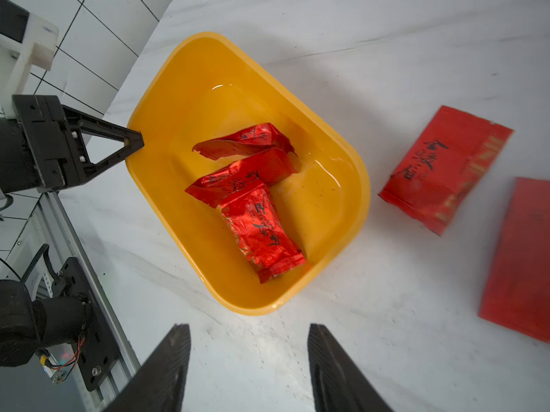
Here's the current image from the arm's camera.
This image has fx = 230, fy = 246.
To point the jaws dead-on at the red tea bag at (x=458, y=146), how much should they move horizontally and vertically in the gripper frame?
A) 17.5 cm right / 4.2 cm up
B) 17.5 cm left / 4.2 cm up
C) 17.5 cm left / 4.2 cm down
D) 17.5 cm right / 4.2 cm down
A
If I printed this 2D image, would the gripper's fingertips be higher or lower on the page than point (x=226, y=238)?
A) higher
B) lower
B
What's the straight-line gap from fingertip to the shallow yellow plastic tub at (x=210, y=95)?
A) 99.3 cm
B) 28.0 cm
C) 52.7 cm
B
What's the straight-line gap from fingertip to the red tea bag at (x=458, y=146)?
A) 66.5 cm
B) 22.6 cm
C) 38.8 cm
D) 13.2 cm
B
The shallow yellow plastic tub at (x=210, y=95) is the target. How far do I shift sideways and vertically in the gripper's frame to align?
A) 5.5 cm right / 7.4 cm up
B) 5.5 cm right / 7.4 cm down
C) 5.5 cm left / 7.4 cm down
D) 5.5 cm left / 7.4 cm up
D
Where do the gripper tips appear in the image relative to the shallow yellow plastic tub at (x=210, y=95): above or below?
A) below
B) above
A
